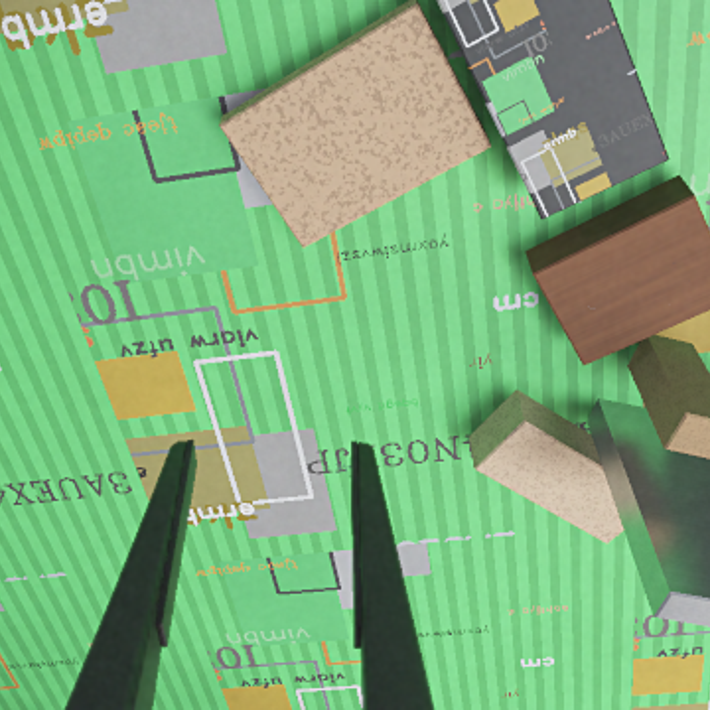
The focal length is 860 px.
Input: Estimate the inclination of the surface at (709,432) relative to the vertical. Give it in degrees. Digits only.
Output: 89
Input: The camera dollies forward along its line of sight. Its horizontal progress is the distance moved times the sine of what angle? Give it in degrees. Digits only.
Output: 34
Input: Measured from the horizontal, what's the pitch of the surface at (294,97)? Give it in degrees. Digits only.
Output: 0
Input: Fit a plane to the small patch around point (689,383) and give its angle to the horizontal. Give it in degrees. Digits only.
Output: 90
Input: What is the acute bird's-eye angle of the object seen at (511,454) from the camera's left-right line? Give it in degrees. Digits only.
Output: 35
